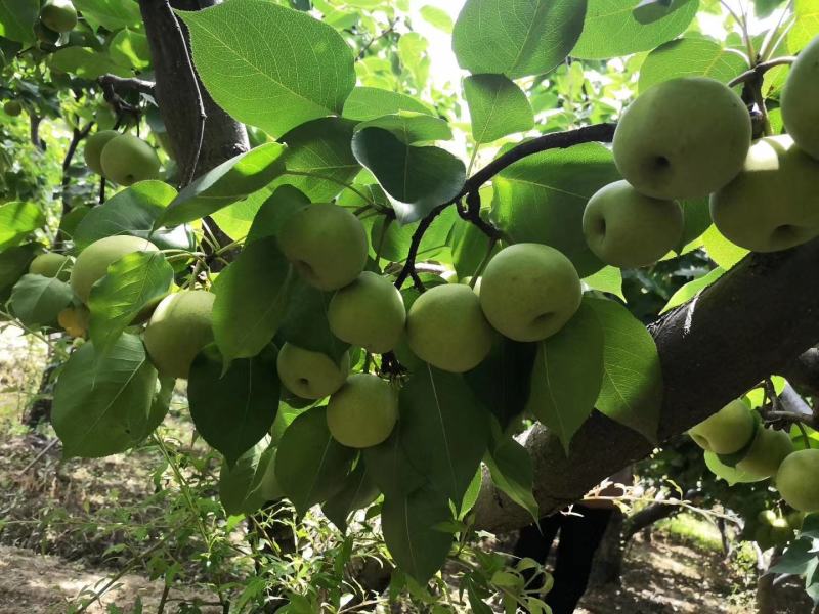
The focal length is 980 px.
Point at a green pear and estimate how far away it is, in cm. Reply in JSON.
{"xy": [683, 138], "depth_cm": 49.5}
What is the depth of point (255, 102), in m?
0.592
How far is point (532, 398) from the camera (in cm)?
57.6
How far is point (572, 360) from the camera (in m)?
0.558
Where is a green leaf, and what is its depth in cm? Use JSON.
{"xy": [568, 376], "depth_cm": 55.8}
